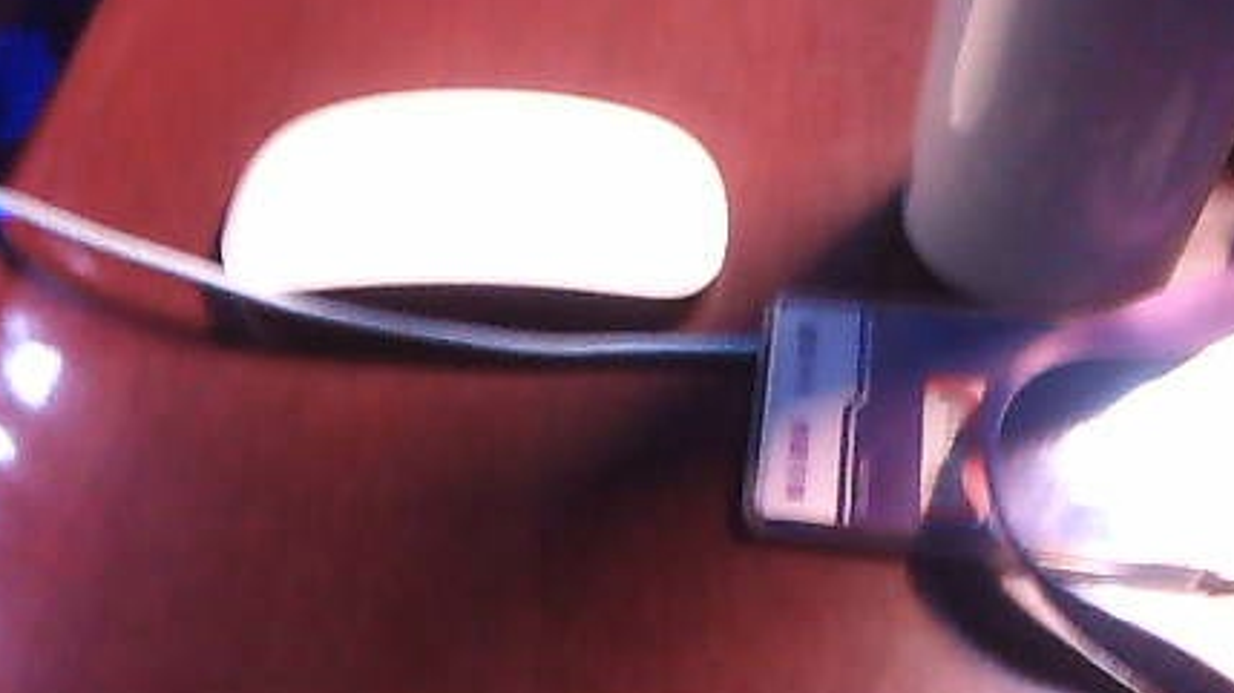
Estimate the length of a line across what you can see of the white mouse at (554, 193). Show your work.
True span ~ 11.4 cm
Edge pixels: (235, 186), (727, 198)
Span in pixels = sqrt((727 - 235)**2 + (198 - 186)**2) = 492 px
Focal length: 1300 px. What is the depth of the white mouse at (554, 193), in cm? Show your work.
Depth = focal length * true span / span in pixels = 1300 * 11.4 / 492 = 30.1 cm
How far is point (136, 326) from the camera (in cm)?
28.8
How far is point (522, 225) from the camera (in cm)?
29.1
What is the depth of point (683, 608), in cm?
24.7
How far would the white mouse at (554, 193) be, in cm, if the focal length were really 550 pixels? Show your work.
Depth = focal length * true span / span in pixels = 550 * 11.4 / 492 = 12.7 cm
